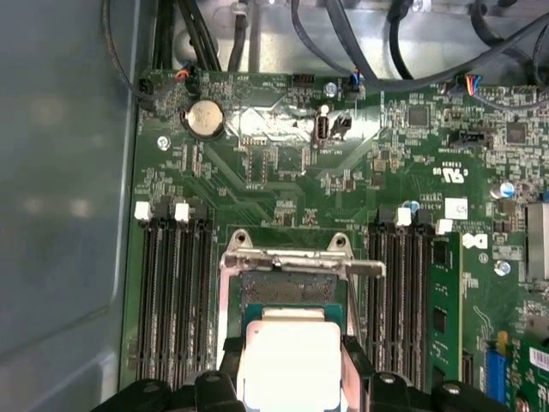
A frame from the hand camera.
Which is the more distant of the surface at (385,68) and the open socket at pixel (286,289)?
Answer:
In this photo, of the surface at (385,68) and the open socket at pixel (286,289), the more distant one is the surface at (385,68).
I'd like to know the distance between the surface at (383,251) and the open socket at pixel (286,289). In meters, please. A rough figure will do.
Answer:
The 3D distance between the surface at (383,251) and the open socket at pixel (286,289) comes to 0.06 m.
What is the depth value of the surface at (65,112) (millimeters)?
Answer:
The surface at (65,112) lies at roughly 130 mm from the camera.
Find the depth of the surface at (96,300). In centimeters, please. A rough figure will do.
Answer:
Looking through the camera, the surface at (96,300) is about 16 cm away.
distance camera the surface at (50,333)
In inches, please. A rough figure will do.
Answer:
In this image, the depth of the surface at (50,333) is roughly 5 in.
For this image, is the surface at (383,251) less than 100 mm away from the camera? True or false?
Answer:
false
